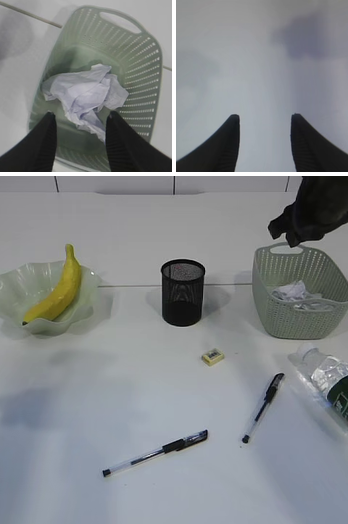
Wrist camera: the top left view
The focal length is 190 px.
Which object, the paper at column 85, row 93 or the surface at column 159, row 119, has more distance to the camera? The farther one is the surface at column 159, row 119.
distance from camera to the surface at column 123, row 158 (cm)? The camera is 8.3 centimeters from the surface at column 123, row 158.
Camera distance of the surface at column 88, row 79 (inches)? Around 11.0 inches.
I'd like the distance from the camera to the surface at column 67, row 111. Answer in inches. Close to 10.1 inches.
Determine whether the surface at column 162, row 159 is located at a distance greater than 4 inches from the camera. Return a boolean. False
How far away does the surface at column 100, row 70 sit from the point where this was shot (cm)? 30.3 centimeters, roughly.
